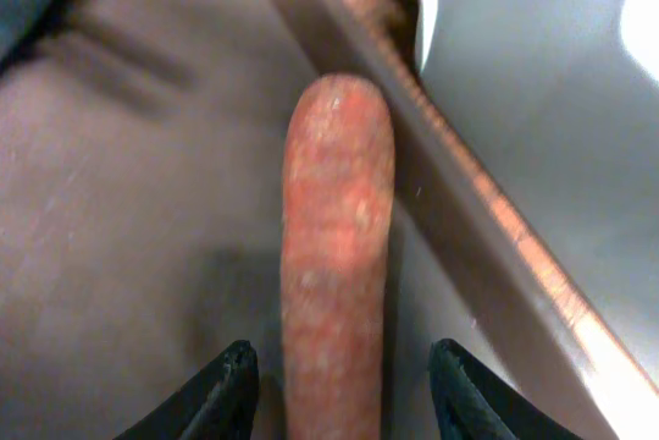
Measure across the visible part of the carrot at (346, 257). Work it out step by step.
Actual span ≈ 2.3 cm
Opposite edges: (282, 256), (386, 258)
Apparent span = sqrt((386 - 282)^2 + (258 - 256)^2) = 104 px
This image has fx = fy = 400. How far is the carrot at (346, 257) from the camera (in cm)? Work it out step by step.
Depth = focal length * actual span / apparent span = 400 * 2.3 / 104 = 8.8 cm
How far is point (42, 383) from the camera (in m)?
0.105
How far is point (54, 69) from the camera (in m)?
0.127
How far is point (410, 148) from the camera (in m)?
0.107
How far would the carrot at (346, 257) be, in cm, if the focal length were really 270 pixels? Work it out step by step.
Depth = focal length * actual span / apparent span = 270 * 2.3 / 104 = 6.0 cm
